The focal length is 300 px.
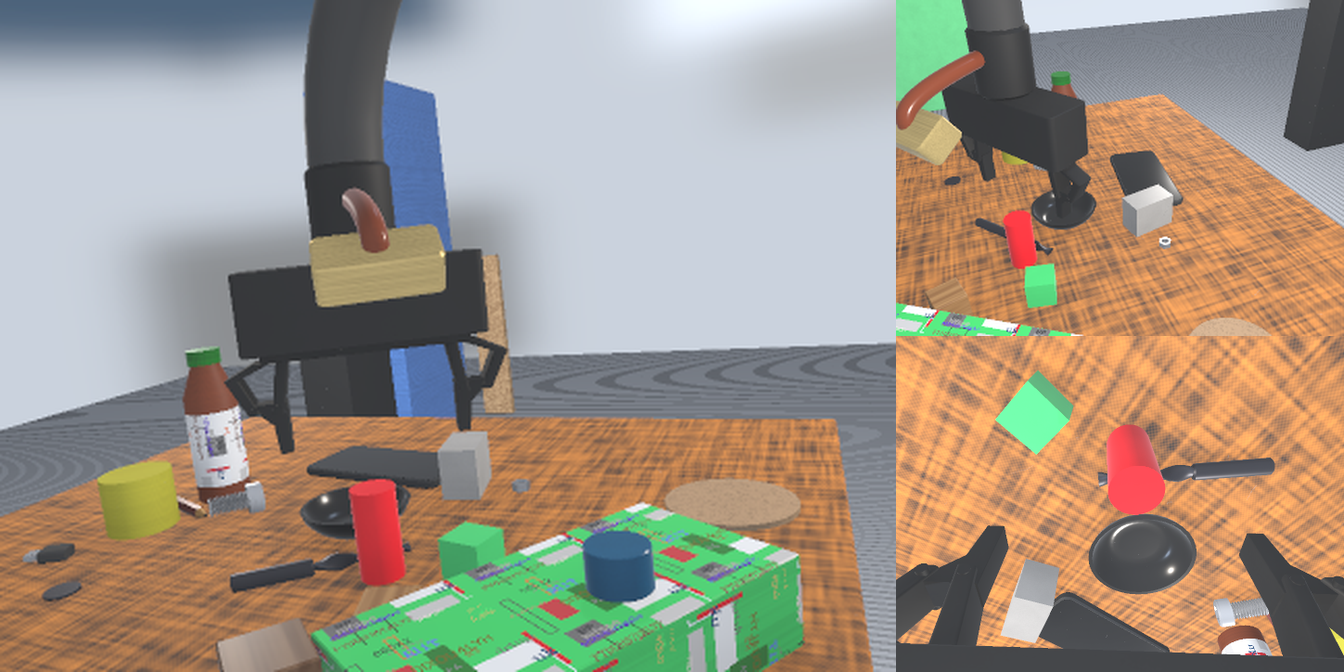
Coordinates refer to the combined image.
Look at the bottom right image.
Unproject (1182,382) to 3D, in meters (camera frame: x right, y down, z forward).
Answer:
(0.037, -0.073, 0.181)

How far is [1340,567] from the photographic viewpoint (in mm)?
278

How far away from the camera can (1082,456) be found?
204 millimetres

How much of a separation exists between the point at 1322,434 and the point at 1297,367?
0.167 ft

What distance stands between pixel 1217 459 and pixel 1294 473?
2.28 inches

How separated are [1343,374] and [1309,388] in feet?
0.060

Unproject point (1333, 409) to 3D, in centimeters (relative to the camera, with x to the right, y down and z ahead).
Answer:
(13.3, -6.0, 19.5)

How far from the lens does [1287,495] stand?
0.758 feet

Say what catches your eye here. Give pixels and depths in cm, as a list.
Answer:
- phone (1093, 628): 30.3 cm
- bowl (1142, 554): 25.3 cm
- cylinder (1132, 471): 14.6 cm
- bolt (1237, 610): 28.2 cm
- block (1036, 413): 15.7 cm

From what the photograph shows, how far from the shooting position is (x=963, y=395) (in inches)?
6.95

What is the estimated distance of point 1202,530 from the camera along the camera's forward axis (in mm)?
246

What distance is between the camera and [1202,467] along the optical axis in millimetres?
203

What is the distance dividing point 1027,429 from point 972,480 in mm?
78

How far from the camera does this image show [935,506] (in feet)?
0.722

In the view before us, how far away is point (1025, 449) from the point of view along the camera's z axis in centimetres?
19.9
